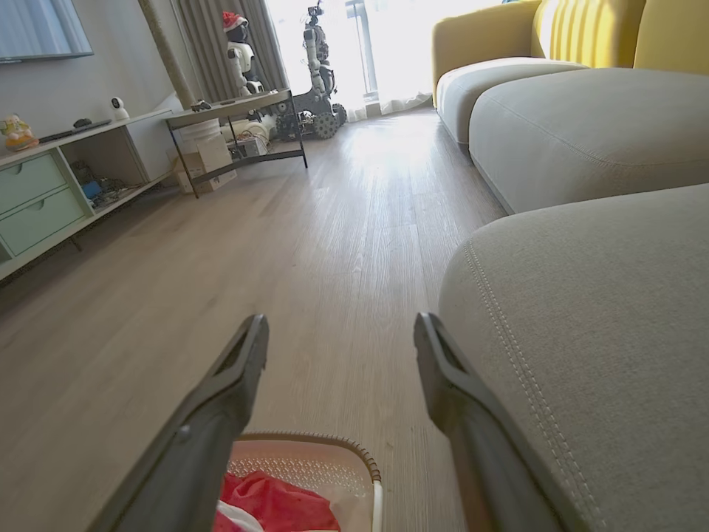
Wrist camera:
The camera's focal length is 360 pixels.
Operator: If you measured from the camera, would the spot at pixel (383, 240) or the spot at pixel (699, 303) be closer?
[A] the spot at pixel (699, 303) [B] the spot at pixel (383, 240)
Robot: A
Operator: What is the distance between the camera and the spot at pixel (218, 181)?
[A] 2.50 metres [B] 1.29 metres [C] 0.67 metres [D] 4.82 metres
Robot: A
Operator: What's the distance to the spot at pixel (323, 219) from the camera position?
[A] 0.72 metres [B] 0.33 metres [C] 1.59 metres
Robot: C
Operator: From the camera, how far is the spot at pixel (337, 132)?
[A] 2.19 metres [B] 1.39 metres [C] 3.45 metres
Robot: C
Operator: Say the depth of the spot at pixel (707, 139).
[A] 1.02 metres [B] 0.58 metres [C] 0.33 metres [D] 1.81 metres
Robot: B
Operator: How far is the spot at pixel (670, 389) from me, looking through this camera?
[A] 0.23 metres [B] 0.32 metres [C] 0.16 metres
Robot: A
